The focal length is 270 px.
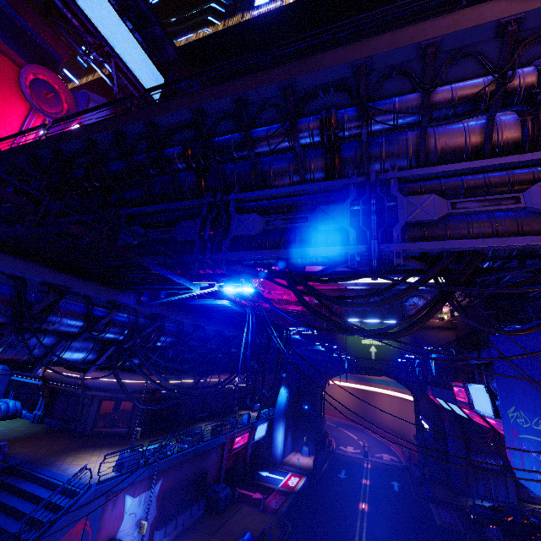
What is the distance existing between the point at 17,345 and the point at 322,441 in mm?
37499

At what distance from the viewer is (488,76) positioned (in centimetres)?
665

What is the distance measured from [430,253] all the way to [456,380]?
1958 centimetres

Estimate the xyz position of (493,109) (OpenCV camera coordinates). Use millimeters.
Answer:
(5455, -3944, 6625)

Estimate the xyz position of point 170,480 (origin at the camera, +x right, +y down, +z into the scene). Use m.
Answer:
(-6.58, 13.80, 17.77)

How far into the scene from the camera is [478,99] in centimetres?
666

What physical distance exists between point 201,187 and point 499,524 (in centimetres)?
3410

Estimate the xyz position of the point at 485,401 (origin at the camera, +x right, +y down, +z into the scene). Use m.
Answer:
(11.60, 7.04, 14.59)

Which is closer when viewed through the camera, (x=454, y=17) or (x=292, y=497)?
(x=454, y=17)

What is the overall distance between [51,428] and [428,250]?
29708 millimetres

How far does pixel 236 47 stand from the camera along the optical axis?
5584 centimetres

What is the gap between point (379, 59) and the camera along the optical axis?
267 inches

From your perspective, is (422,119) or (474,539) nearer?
(422,119)

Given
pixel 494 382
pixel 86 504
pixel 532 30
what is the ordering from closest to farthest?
pixel 532 30, pixel 86 504, pixel 494 382

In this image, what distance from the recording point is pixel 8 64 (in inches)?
826

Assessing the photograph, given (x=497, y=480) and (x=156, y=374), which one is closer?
(x=156, y=374)

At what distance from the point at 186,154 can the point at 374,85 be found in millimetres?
6350

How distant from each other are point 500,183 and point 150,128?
34.8 feet

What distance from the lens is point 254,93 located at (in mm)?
7973

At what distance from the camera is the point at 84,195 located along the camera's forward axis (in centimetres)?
1222

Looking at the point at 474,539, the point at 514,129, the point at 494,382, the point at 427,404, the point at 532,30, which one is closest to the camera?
the point at 532,30

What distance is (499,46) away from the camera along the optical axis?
6.32m

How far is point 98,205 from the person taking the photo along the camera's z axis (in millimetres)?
12414
